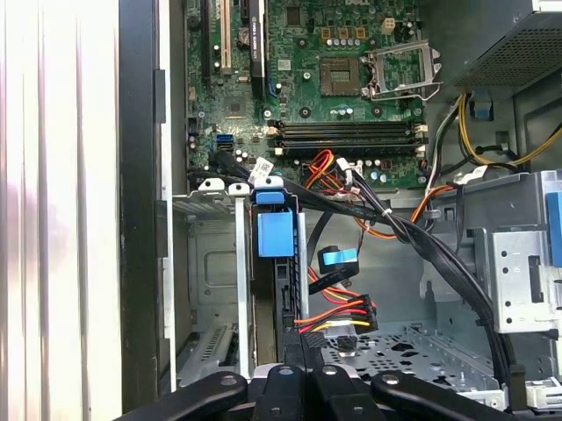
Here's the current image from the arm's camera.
Q: Who is nearer to the camera, point (164, 404) or point (147, 387)?
A: Point (164, 404)
Q: What's the as-the-crow-flies distance from point (42, 215) to point (164, 404)? A rough figure will do.
A: Around 34 centimetres
Q: Is point (176, 392) set back farther from the camera than point (433, 94)? (yes/no)
A: No
Q: Which of point (122, 306) and point (53, 230) is at the front, depth-wise?
A: Point (122, 306)
Q: What's the range from the camera to point (42, 215)? A rough figure will do.
A: Around 36 centimetres
Q: How distant is point (122, 306) from point (147, 387)? A rough figure will do.
A: Around 4 centimetres
